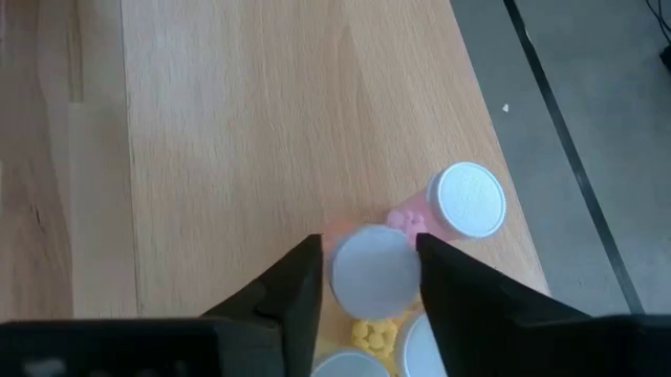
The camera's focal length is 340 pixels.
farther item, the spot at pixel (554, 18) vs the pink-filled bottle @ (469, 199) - The spot at pixel (554, 18)
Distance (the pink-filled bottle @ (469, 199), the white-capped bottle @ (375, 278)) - 42 mm
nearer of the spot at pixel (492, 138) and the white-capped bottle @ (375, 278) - The white-capped bottle @ (375, 278)
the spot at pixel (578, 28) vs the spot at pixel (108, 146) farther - The spot at pixel (578, 28)
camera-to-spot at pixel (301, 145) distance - 169 mm
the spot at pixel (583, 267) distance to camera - 1394 mm
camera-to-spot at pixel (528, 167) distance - 1475 mm
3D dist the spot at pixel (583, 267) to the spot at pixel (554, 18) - 1325 mm
